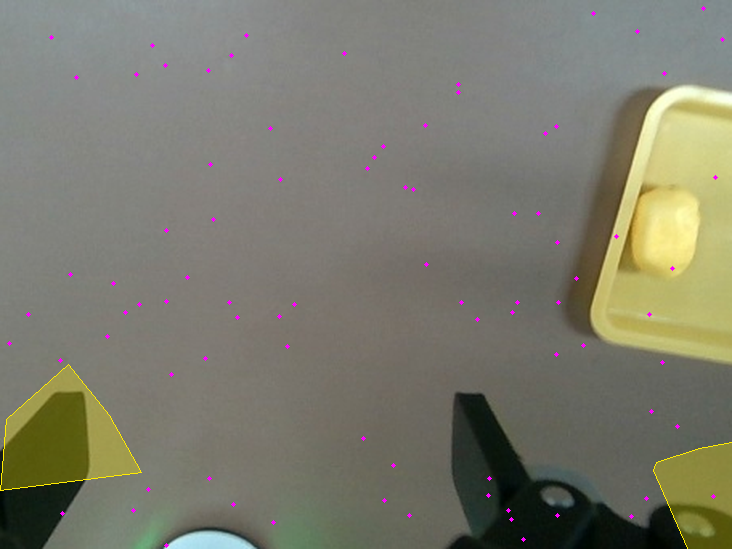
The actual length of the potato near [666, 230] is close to 8.2 cm.
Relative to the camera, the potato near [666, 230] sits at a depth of 57.1 cm.
